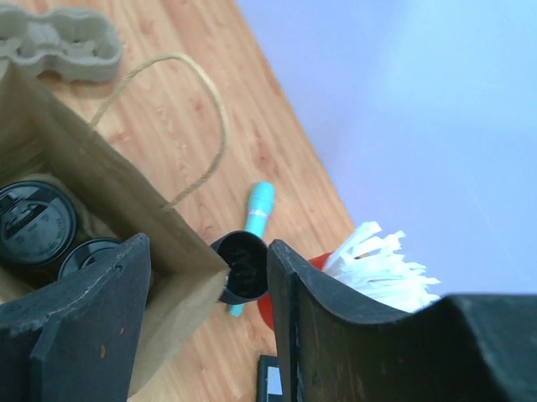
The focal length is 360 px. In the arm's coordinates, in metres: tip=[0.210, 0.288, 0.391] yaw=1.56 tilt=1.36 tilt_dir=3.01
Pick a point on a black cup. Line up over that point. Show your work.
Black cup: at (242, 247)
Where the gripper would land: (73, 330)
Error right in the image: about 0.187 m
Error up in the image: about 0.108 m
Image right, in the arm's axes = (cos(yaw), sin(yaw)) = (cos(1.56), sin(1.56)) = (0.011, 1.000)
Image up, in the arm's axes = (-sin(yaw), cos(yaw)) = (-1.000, 0.011)
Move = error right * image right + error up * image up = 0.187 * (0.011, 1.000) + 0.108 * (-1.000, 0.011) = (-0.106, 0.188) m
New position = tip + move = (0.210, 0.288) + (-0.106, 0.188) = (0.104, 0.476) m
Distance to move = sqrt((-0.106)^2 + 0.188^2) = 0.216 m
Lined up before the move (within 0.02 m)? 0.216 >= 0.02, so no
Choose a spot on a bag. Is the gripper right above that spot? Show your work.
Bag: at (2, 115)
Where the gripper would land: (73, 330)
Error right in the image: about -0.109 m
Error up in the image: about 0.137 m
Image right, in the arm's axes = (cos(yaw), sin(yaw)) = (cos(1.56), sin(1.56)) = (0.011, 1.000)
Image up, in the arm's axes = (-sin(yaw), cos(yaw)) = (-1.000, 0.011)
Move = error right * image right + error up * image up = -0.109 * (0.011, 1.000) + 0.137 * (-1.000, 0.011) = (-0.138, -0.107) m
New position = tip + move = (0.210, 0.288) + (-0.138, -0.107) = (0.072, 0.181) m
Distance to move = sqrt((-0.138)^2 + (-0.107)^2) = 0.175 m
Lined up (within 0.02 m)? 0.175 >= 0.02, so no
